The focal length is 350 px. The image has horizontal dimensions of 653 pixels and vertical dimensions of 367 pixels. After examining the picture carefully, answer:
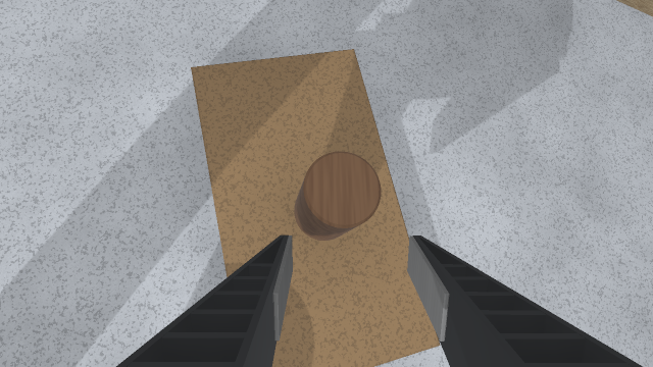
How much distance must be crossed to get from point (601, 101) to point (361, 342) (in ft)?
0.837

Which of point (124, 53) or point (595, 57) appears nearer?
point (124, 53)

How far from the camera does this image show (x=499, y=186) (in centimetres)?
22.8

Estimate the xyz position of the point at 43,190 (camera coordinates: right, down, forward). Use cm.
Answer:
(-14.9, 0.3, 18.2)

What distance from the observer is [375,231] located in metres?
0.172

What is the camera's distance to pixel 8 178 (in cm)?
18.1

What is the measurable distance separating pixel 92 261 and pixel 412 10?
0.259 m

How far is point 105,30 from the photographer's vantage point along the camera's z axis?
211 mm

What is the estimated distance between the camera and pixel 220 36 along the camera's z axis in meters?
0.223

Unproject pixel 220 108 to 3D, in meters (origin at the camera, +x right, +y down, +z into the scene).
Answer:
(-0.053, -0.038, 0.175)

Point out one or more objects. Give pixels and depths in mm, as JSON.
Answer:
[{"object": "box", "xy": [259, 189], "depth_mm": 168}, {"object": "cylinder", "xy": [337, 196], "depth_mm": 124}]

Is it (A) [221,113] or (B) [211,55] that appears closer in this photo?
(A) [221,113]

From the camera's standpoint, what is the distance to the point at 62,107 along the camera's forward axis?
0.640 feet

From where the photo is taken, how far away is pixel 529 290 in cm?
21.3

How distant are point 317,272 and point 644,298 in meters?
0.221

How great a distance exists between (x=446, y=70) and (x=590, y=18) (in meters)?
0.145

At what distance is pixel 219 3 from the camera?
0.229 meters

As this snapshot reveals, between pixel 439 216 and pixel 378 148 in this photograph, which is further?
pixel 439 216
